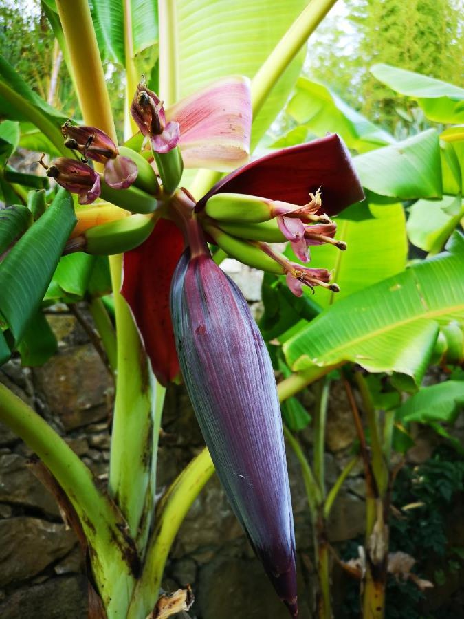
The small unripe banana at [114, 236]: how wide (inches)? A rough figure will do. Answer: 1 inch.
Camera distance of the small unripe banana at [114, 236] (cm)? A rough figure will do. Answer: 55 centimeters.
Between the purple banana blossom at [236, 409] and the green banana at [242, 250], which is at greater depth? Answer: The green banana.
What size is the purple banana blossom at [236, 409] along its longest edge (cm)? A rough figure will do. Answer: 25 centimeters.
